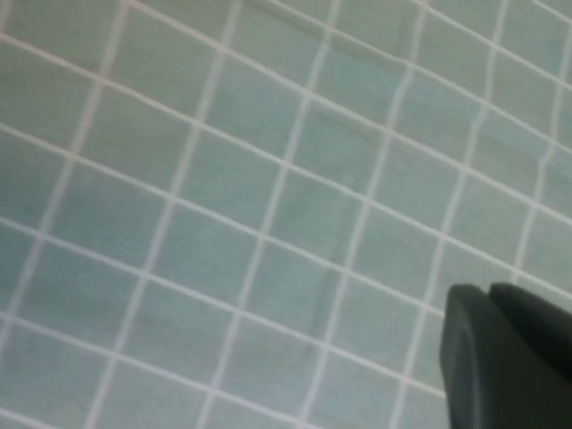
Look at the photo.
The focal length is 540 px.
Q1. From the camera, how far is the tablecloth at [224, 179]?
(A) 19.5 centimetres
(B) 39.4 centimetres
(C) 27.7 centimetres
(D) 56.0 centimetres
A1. (C) 27.7 centimetres

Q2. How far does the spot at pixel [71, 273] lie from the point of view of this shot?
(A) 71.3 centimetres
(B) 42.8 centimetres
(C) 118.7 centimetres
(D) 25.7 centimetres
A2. (D) 25.7 centimetres

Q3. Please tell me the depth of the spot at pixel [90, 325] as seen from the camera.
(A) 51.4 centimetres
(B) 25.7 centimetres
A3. (B) 25.7 centimetres

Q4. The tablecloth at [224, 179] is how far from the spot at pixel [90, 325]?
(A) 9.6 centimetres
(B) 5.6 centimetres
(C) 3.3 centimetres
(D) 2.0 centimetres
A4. (A) 9.6 centimetres

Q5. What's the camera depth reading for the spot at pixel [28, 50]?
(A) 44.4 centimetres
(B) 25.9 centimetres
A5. (B) 25.9 centimetres

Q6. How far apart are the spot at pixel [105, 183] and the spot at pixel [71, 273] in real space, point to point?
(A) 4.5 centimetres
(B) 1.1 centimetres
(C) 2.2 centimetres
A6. (A) 4.5 centimetres

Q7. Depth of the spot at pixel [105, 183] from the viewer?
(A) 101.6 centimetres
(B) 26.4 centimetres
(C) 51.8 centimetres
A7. (B) 26.4 centimetres

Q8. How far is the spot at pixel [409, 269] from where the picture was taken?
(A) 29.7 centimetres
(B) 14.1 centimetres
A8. (A) 29.7 centimetres

